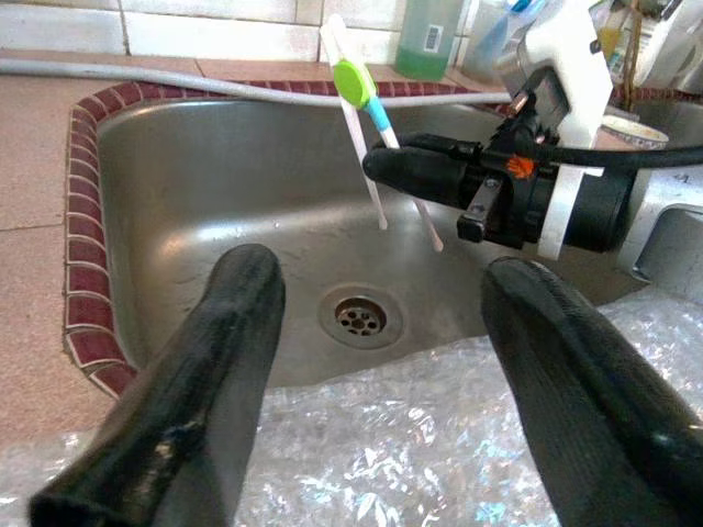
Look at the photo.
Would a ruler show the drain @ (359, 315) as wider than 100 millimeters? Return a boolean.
false
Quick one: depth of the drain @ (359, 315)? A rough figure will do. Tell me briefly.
From the lens, the drain @ (359, 315) is about 44 centimeters away.
